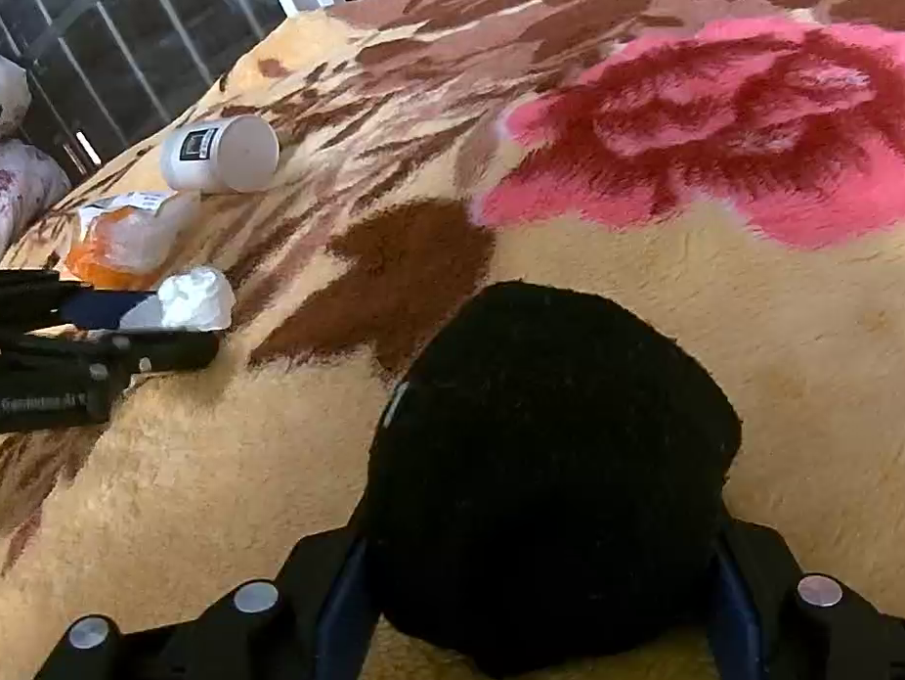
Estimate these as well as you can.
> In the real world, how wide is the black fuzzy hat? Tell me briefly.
Around 5.9 centimetres, I'd say.
